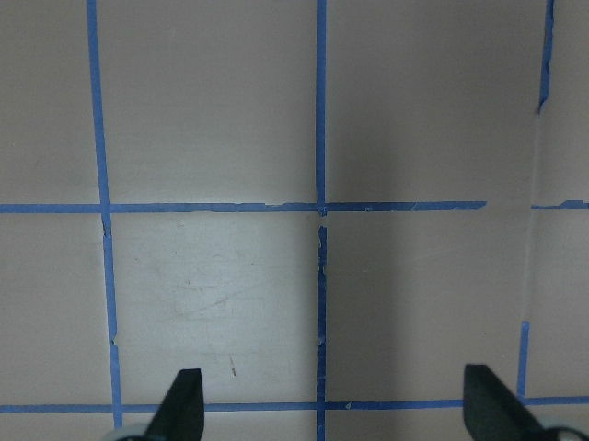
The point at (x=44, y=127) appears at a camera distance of 18.0 inches.
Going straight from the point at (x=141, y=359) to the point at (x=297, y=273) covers 8.3 inches.
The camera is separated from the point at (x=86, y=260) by 19.0 inches.
